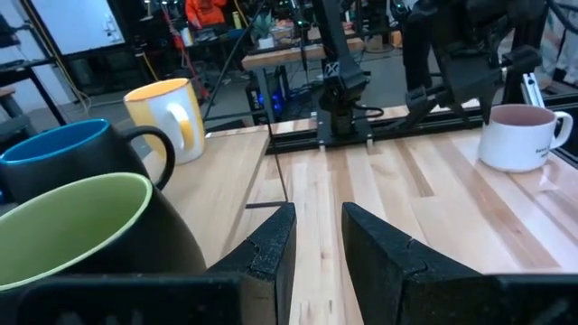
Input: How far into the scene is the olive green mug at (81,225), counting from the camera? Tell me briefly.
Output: Close to 6.9 inches.
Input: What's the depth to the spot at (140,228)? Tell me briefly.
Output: The spot at (140,228) sits about 5.5 inches away.
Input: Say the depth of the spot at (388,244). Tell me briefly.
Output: 2.9 inches or so.
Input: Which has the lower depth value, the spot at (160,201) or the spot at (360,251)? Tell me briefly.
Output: The spot at (360,251), by the look of it.
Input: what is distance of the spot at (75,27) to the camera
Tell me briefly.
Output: 174.1 inches.
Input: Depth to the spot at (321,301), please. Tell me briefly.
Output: Close to 14.2 inches.
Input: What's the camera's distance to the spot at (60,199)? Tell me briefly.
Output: Around 6.7 inches.
